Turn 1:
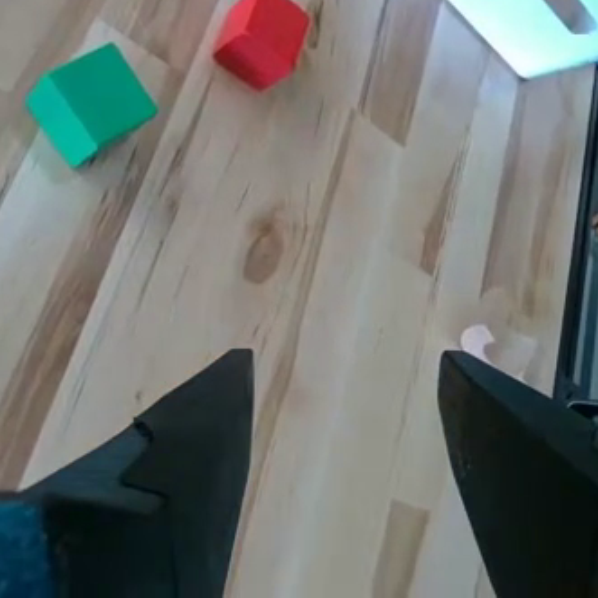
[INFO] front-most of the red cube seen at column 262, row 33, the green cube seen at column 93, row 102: The green cube
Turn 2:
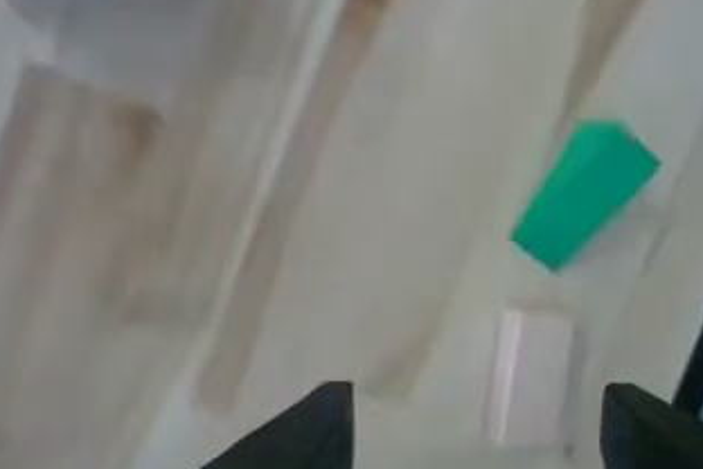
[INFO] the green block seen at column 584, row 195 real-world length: 6.7 cm
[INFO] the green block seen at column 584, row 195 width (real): 3.4 cm
